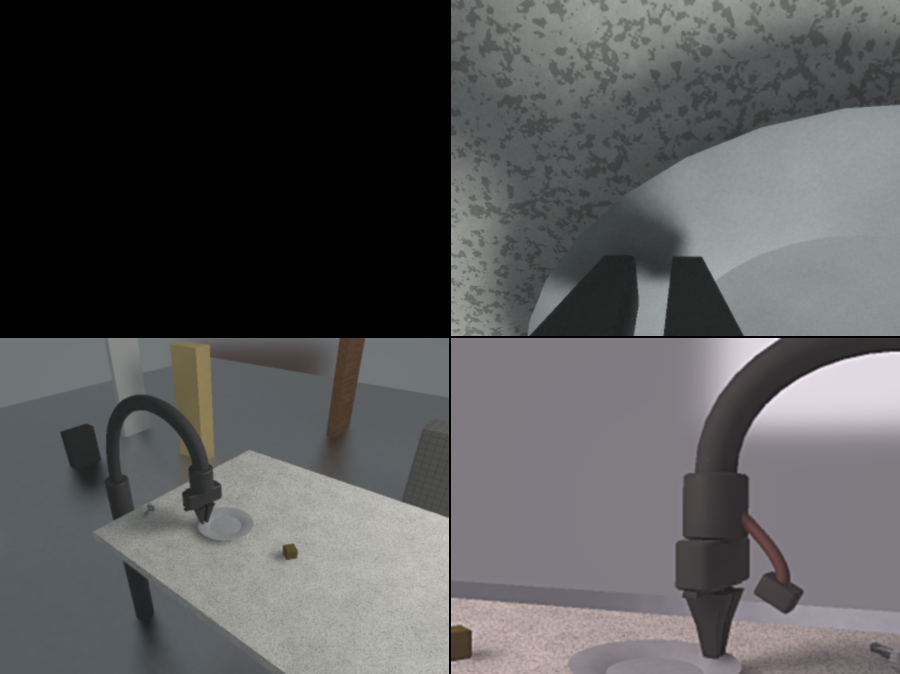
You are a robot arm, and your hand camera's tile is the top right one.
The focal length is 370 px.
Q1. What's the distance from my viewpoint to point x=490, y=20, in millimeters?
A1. 76 mm

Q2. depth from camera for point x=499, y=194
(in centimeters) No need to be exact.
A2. 10 cm

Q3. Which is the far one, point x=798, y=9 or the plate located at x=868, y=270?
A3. the plate located at x=868, y=270

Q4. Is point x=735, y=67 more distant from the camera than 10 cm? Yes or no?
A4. no

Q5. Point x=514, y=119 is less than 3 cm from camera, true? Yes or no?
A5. no

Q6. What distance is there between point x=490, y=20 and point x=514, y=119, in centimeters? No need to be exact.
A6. 2 cm

